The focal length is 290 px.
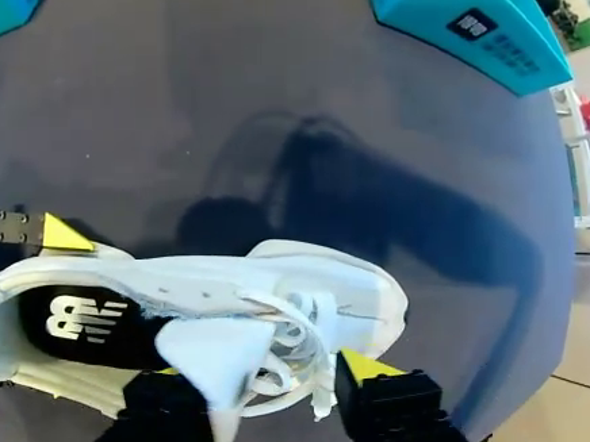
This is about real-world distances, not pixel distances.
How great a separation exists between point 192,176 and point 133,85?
0.321 feet

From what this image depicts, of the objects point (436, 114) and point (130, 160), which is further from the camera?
point (436, 114)

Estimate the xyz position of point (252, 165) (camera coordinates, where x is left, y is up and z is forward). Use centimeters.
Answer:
(3.3, 4.3, 21.6)

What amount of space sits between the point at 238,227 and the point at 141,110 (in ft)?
0.41

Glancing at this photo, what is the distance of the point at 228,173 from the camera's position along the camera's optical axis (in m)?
0.21

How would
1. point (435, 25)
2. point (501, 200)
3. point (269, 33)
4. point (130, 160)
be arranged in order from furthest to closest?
1. point (501, 200)
2. point (435, 25)
3. point (269, 33)
4. point (130, 160)

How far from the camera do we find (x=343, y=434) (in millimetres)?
227

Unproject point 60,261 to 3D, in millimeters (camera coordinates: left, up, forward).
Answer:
(113, -17, 102)

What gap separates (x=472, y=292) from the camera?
0.966ft

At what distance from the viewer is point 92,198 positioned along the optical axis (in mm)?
174

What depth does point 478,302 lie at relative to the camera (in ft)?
0.98

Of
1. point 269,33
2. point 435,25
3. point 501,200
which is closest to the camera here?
point 269,33

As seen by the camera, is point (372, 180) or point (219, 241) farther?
point (372, 180)

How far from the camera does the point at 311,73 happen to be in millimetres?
239

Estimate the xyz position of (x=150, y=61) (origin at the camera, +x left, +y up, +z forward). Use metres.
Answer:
(0.120, 0.139, 0.193)

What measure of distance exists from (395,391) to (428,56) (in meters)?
0.38

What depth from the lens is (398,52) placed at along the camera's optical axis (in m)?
0.28

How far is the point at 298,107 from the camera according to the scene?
0.23 metres

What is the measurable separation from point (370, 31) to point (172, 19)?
8.32 inches

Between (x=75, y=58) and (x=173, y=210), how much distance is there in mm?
182

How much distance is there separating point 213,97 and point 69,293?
17.9cm

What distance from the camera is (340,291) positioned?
171 mm

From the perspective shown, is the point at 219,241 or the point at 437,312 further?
the point at 437,312
